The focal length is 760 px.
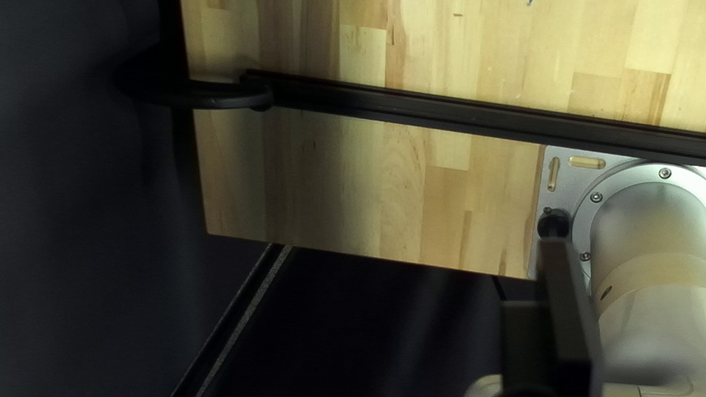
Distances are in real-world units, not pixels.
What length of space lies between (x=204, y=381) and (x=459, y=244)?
41.5 cm

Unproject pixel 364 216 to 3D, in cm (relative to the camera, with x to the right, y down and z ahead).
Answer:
(1.1, 1.6, 65.8)

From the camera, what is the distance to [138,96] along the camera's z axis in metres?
0.60

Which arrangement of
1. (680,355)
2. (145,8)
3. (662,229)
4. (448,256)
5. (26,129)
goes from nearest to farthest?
(680,355)
(662,229)
(26,129)
(448,256)
(145,8)

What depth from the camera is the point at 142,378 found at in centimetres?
79.7

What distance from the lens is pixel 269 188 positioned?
0.67 m

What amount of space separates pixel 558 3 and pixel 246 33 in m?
0.23

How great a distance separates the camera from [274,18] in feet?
1.96

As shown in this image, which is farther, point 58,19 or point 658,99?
point 58,19

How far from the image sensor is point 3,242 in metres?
0.57

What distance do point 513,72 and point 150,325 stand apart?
0.46m

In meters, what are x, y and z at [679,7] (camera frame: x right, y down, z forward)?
(0.226, -0.134, 0.511)

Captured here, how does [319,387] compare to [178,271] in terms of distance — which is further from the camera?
[319,387]

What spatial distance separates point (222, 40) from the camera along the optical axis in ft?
2.02

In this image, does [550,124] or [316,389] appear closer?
[550,124]

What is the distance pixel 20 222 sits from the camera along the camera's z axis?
1.935ft

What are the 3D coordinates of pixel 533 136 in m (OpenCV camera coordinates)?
(0.138, -0.048, 0.569)

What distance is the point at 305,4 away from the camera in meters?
0.58

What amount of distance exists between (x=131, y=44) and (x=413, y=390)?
49.4 cm

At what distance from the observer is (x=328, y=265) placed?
109.0 centimetres

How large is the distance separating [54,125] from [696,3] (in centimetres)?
47.3

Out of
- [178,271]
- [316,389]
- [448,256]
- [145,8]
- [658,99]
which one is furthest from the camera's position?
[316,389]

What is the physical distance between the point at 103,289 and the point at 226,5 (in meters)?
0.28
